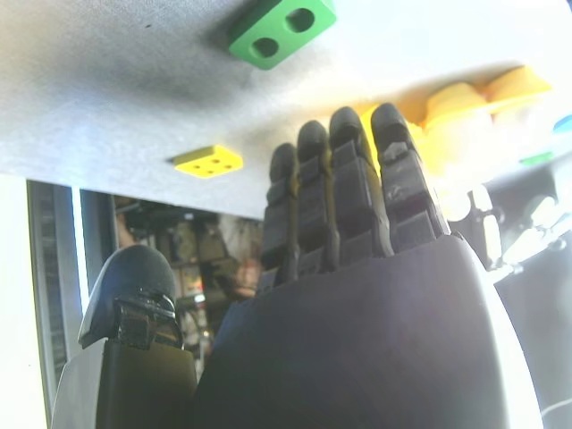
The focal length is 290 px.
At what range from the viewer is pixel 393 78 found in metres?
0.180

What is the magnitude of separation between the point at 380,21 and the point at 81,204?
44.8 cm

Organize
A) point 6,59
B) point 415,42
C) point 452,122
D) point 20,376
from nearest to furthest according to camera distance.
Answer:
point 6,59, point 415,42, point 452,122, point 20,376

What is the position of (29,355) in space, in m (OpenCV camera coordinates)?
(-0.313, 0.144, 0.323)

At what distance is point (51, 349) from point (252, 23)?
0.426 m

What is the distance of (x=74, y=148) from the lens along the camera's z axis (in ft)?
0.610

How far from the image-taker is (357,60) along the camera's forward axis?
15.7 centimetres

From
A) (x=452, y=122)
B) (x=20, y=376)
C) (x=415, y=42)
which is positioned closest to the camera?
(x=415, y=42)

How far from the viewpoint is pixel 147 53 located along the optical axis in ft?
0.406

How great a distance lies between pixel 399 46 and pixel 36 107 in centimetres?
18.5

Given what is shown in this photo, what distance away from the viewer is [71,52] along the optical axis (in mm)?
115

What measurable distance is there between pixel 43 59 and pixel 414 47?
0.171m

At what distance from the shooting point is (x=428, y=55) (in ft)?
0.539

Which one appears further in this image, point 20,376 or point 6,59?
point 20,376

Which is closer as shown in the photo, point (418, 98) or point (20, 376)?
point (418, 98)

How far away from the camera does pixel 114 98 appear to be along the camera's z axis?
0.148 m

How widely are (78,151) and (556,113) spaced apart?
1.376 ft

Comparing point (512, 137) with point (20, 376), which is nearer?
point (512, 137)

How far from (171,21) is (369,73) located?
0.107m

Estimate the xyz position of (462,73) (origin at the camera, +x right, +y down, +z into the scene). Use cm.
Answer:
(10.1, -10.0, 18.9)

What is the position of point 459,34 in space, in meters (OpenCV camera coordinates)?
(0.080, -0.101, 0.152)

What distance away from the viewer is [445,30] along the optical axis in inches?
5.78

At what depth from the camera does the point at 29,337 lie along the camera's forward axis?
32.6 cm
